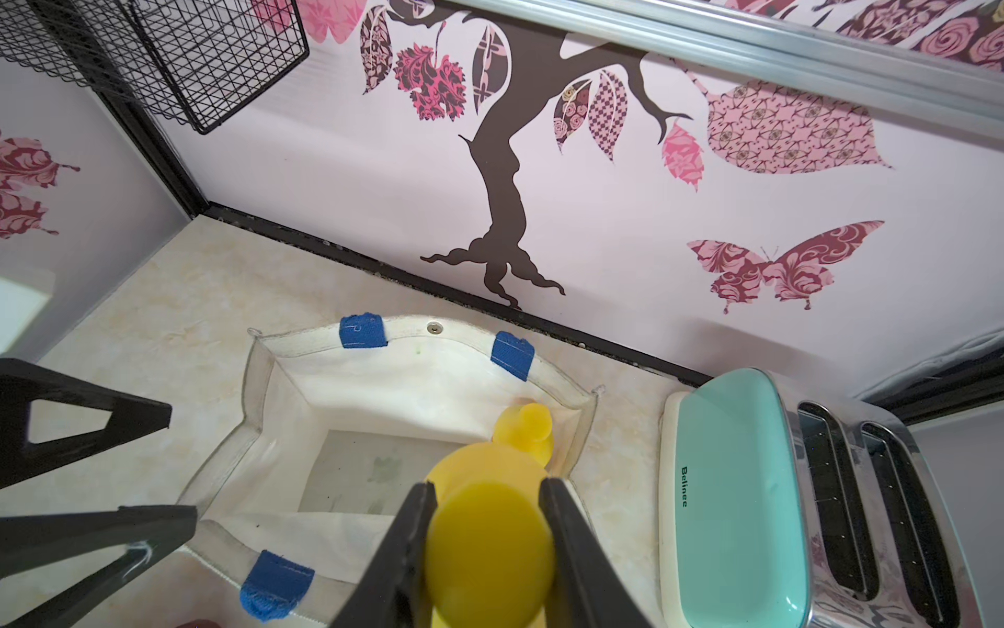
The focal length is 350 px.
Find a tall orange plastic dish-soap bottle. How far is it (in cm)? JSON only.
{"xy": [489, 544], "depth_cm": 7.4}
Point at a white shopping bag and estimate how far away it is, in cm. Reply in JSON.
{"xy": [371, 393], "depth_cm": 41.0}
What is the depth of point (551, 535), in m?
0.077
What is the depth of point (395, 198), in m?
0.544
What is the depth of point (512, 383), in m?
0.336
